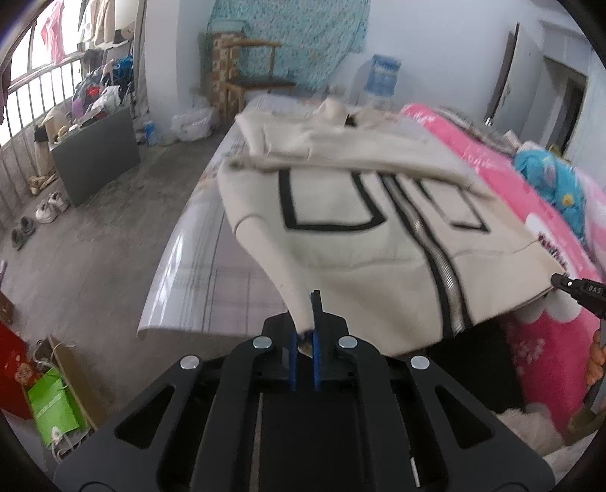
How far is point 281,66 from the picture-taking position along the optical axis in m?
1.627

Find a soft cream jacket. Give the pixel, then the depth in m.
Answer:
(352, 235), 0.246 m

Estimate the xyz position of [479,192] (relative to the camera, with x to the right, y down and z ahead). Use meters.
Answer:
(0.358, -0.100, 0.373)

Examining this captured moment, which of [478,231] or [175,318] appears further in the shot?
[478,231]

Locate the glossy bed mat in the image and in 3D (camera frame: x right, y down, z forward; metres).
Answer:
[197, 265], at (-0.099, 0.022, 0.199)

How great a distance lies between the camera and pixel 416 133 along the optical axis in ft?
2.018

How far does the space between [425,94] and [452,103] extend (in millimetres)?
352

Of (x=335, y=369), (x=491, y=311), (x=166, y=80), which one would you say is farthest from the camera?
(x=166, y=80)

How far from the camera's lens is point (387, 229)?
0.806 ft

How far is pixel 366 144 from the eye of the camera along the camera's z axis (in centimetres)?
41.7

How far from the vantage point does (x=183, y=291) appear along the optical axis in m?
0.179

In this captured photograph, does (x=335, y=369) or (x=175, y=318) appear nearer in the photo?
(x=335, y=369)

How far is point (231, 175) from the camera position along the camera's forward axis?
27.4 cm

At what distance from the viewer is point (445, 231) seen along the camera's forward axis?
0.885 ft

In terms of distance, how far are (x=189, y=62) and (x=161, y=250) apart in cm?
155.3

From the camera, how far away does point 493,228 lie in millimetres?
309

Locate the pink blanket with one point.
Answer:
(447, 133)

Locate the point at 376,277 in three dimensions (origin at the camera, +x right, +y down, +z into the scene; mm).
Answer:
(66, 34, 207)

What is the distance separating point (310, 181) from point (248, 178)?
84mm

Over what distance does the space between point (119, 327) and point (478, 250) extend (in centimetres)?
93.9
